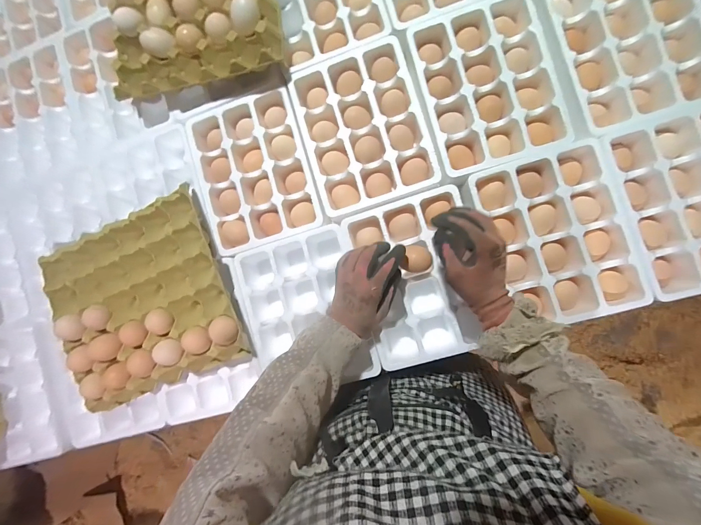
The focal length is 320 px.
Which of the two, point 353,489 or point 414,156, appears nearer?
point 353,489

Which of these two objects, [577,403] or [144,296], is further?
[144,296]

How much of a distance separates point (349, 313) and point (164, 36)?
52.7 cm

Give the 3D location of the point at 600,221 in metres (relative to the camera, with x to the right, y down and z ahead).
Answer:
(0.365, -0.060, 0.464)

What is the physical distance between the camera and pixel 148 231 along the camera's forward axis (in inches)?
19.96

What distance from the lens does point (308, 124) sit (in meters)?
0.516

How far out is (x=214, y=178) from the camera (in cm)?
55.1

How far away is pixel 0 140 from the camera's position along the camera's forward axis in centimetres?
58.7

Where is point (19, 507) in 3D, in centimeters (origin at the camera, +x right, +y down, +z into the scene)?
(-141.9, 105.1, 135.9)

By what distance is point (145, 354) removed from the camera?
48.8 cm

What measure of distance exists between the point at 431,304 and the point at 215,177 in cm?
43.0

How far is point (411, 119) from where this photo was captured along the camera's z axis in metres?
0.508

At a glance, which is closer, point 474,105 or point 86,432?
point 474,105

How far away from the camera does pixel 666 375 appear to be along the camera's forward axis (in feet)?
4.166

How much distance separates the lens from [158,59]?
1.651 ft

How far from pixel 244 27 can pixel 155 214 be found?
1.029 feet

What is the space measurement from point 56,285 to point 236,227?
11.92 inches

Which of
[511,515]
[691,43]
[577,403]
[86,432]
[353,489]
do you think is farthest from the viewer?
[86,432]

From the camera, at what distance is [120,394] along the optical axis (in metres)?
0.493

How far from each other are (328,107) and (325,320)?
337 mm

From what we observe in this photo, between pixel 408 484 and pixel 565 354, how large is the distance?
217 millimetres

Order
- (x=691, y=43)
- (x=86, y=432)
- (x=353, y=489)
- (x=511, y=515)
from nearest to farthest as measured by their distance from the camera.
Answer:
(x=511, y=515)
(x=353, y=489)
(x=691, y=43)
(x=86, y=432)

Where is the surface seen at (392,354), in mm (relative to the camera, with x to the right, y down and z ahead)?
(69, 152, 527)
